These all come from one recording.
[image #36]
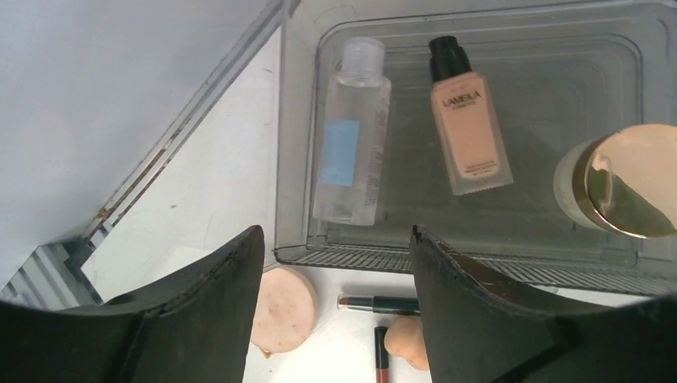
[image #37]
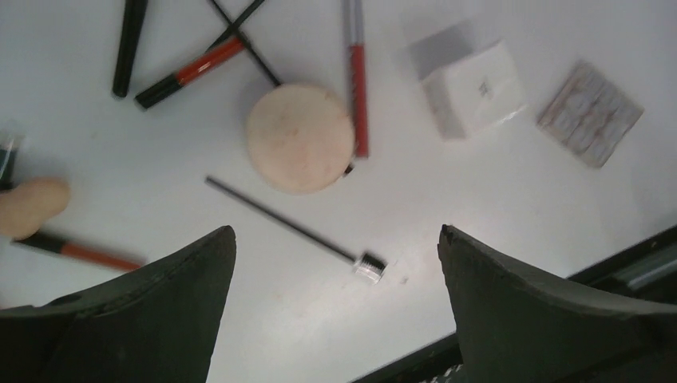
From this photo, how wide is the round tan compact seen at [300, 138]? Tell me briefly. The round tan compact seen at [300, 138] is approximately 87 mm in width.
